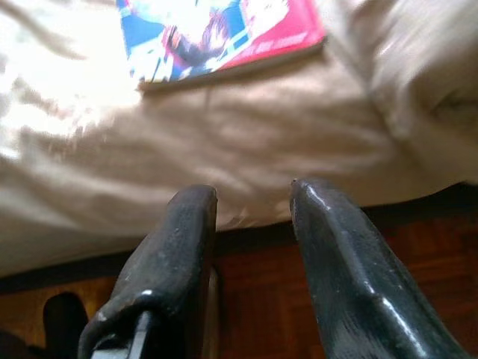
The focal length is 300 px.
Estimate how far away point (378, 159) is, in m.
0.223
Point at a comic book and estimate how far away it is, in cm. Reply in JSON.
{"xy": [176, 39], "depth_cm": 22.1}
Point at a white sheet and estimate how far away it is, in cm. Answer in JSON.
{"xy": [372, 114], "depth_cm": 21.2}
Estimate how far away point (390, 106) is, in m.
0.197
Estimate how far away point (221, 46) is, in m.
0.219
